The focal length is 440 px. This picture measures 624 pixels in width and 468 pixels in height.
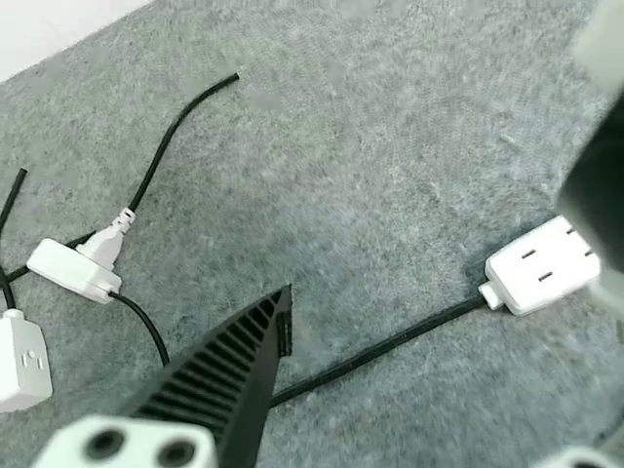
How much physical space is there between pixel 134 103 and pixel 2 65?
5.97 inches

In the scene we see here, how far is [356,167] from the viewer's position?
25.8 cm

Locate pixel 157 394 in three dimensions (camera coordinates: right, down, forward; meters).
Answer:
(-0.030, 0.031, 0.086)

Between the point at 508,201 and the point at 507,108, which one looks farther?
the point at 507,108

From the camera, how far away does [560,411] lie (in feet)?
0.609

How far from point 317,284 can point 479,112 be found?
0.436ft

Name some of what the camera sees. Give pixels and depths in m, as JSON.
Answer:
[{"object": "plug", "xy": [110, 237], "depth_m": 0.267}]

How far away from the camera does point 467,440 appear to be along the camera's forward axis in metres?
0.191

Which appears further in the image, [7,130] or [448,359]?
[7,130]

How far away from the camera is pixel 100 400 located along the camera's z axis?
9.64 inches

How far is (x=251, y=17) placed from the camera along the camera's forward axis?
33.5 centimetres

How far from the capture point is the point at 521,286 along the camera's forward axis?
193mm

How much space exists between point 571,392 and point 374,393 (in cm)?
8.3

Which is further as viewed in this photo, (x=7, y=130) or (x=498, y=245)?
(x=7, y=130)

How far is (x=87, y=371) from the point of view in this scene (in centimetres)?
25.4

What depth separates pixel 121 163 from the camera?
31.0 cm

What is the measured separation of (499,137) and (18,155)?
1.141 ft

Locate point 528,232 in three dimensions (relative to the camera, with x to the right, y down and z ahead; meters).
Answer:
(0.099, -0.001, 0.201)
